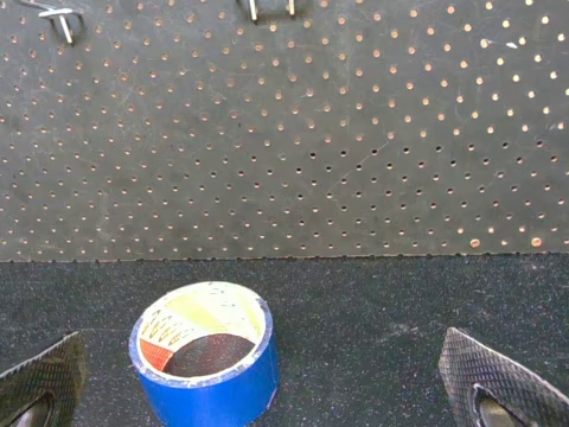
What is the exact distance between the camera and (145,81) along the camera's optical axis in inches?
12.50

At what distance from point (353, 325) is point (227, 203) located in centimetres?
15.5

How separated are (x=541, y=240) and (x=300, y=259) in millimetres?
211

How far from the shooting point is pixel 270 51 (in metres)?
0.300

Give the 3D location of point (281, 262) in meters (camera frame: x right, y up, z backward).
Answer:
(-0.003, -0.047, -0.374)

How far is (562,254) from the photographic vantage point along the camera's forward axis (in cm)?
35.1

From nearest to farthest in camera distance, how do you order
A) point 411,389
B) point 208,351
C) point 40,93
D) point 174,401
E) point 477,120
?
point 174,401 → point 411,389 → point 208,351 → point 477,120 → point 40,93

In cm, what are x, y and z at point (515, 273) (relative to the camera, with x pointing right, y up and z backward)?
(19.3, -5.0, -33.5)

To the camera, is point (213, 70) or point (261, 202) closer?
point (213, 70)

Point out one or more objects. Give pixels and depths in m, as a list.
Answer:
- tape roll (204, 351): 0.288 m

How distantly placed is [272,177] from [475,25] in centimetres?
18.8

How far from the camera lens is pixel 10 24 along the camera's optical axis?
1.006ft

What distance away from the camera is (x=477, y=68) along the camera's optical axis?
0.293m

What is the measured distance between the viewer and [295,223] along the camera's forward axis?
36.2 centimetres

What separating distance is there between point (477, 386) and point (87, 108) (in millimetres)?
352

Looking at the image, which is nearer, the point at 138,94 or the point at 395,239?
the point at 138,94

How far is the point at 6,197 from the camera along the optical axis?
0.379m

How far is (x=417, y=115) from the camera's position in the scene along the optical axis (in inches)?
12.24
